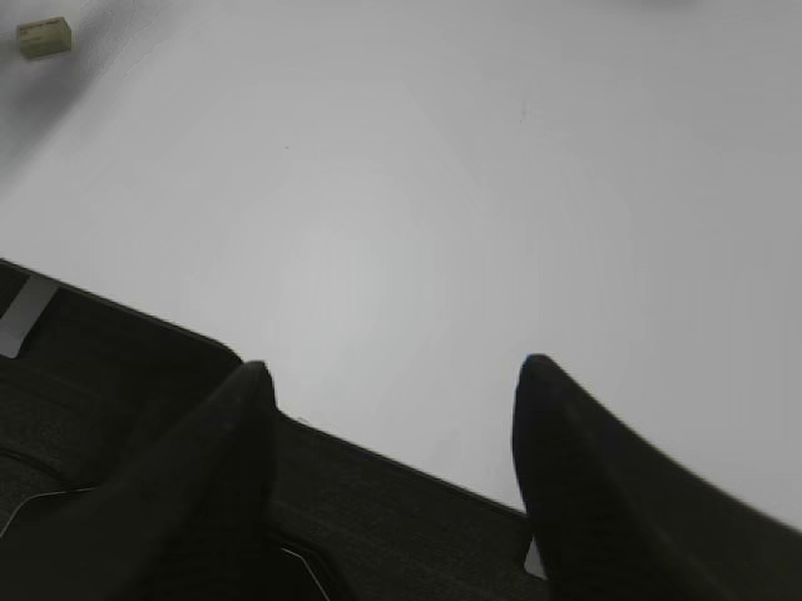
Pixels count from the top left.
The yellow eraser: lateral and vertical shift needed to align the TCP?
A. 9 inches to the left, 2 inches up
B. 9 inches to the left, 2 inches down
C. 9 inches to the right, 2 inches up
D. 9 inches to the right, 2 inches down
A.
Measured only along the gripper's pointing direction, how far away from the fingertips is the yellow eraser?
A. 40 inches
B. 14 inches
C. 8 inches
D. 24 inches
B.
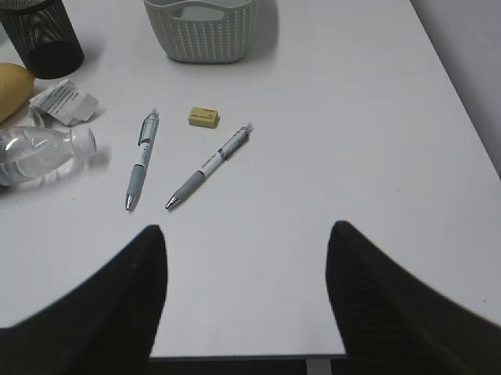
The basket near (196, 31): lateral and vertical shift needed to align the TCP?
A. 2 inches to the right, 1 inch up
B. 2 inches to the right, 1 inch down
C. 2 inches to the left, 1 inch up
D. 2 inches to the left, 1 inch down
C.
Measured only along the gripper's pointing direction, how far away from the fingertips is the basket near (196, 31)?
A. 4 inches
B. 9 inches
C. 2 inches
D. 17 inches
D.
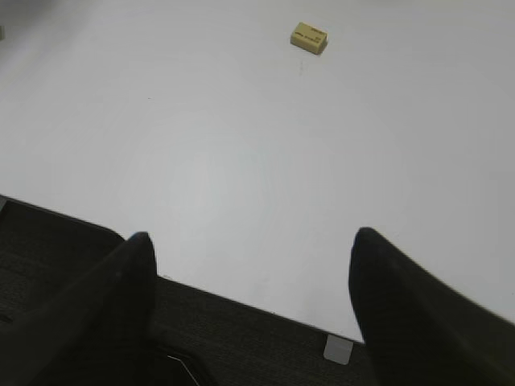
The yellow eraser near (308, 38): lateral and vertical shift needed to align the TCP?
A. 2 inches to the left, 1 inch down
B. 2 inches to the right, 1 inch down
C. 2 inches to the right, 1 inch up
D. 2 inches to the left, 1 inch up
C.
Measured only along the gripper's pointing direction, how far away from the fingertips is the yellow eraser near (308, 38)?
A. 12 inches
B. 29 inches
C. 19 inches
D. 8 inches
A.
